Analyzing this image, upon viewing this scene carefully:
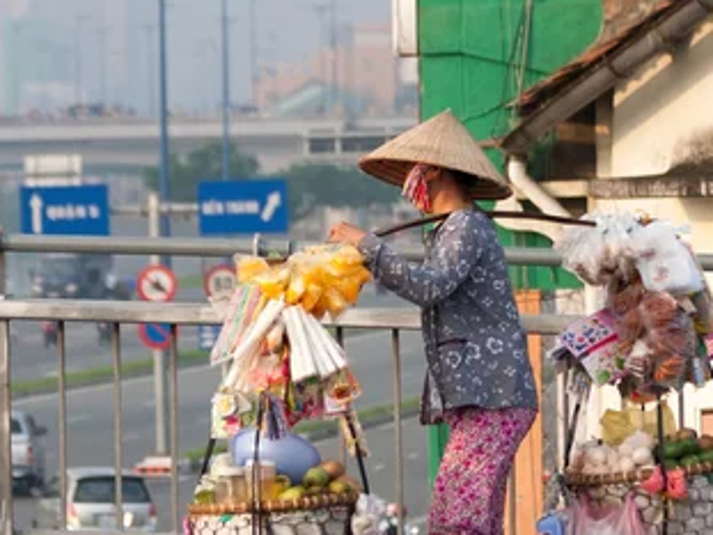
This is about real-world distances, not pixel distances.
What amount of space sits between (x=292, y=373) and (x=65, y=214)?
38.2m

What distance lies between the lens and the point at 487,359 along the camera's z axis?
758cm

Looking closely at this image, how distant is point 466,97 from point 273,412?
10908 millimetres

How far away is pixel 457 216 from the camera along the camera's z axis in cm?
757

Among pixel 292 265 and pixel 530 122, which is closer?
pixel 292 265

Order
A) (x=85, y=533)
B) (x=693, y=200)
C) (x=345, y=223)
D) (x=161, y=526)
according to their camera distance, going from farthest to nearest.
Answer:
(x=161, y=526) → (x=693, y=200) → (x=85, y=533) → (x=345, y=223)

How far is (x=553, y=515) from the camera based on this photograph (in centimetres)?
785

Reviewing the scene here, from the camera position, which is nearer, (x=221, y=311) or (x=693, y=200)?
(x=221, y=311)

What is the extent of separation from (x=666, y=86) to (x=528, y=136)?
95cm

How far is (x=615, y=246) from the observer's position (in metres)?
7.62

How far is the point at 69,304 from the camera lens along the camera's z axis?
8873mm

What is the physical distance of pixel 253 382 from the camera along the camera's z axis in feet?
24.8

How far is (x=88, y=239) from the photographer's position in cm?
876

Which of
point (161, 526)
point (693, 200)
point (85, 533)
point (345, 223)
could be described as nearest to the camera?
point (345, 223)

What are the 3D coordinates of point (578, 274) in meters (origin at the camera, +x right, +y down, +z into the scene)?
(0.67, 0.02, 7.78)

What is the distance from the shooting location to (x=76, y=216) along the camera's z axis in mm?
45410

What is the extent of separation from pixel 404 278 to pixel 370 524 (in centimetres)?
75

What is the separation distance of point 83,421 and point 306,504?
60647 mm

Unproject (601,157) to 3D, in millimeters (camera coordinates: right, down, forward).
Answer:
(1600, -718, 16858)

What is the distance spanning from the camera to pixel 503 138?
16.6 metres

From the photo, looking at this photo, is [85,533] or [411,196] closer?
[411,196]

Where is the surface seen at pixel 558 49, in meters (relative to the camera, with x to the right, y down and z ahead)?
(1.41, -1.52, 18.10)

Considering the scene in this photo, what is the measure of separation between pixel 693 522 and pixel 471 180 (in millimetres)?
1222
